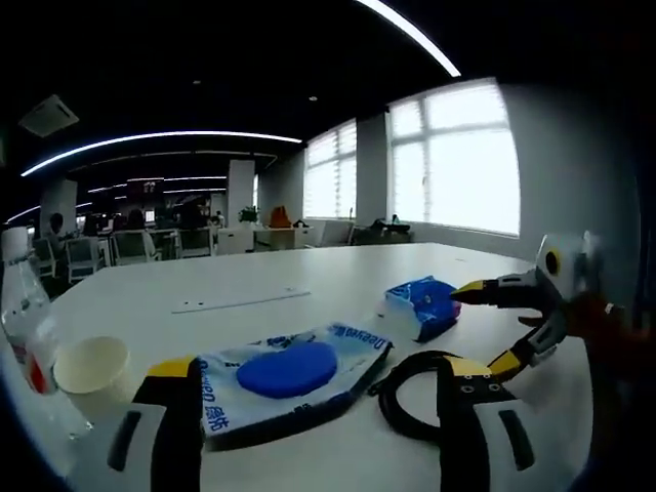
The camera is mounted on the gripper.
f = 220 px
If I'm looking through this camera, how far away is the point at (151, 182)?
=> I'd estimate 252.5 centimeters.
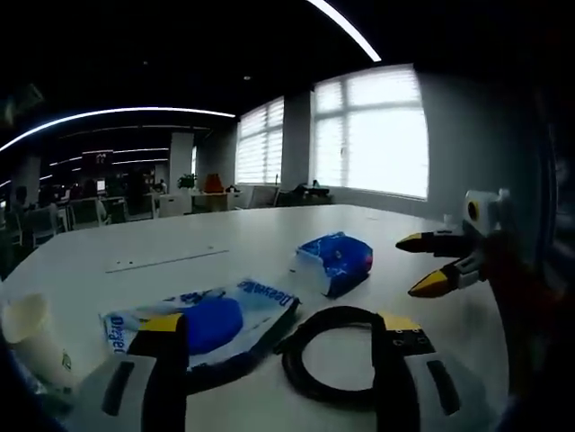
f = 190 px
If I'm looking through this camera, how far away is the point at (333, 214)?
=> I'd estimate 109.8 centimeters.
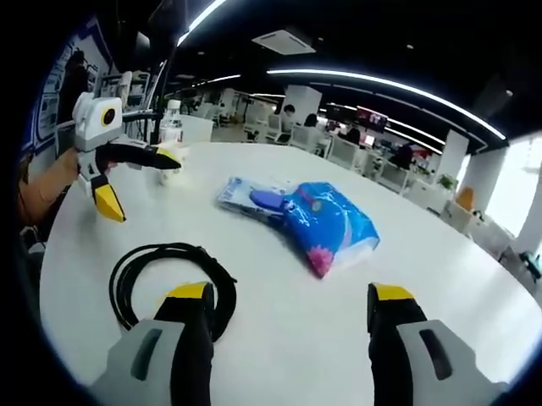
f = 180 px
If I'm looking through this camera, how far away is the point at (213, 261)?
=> I'd estimate 18.4 centimeters.
